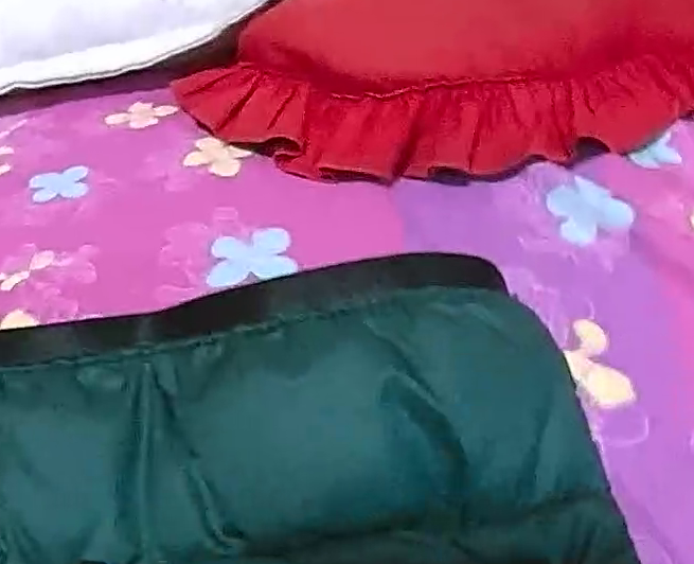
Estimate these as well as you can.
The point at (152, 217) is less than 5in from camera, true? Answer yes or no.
no
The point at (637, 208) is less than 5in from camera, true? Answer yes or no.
no
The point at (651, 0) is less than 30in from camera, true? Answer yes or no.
yes
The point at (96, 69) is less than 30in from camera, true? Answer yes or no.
yes
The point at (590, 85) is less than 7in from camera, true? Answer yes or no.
no
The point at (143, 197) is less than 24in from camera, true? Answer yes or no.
yes
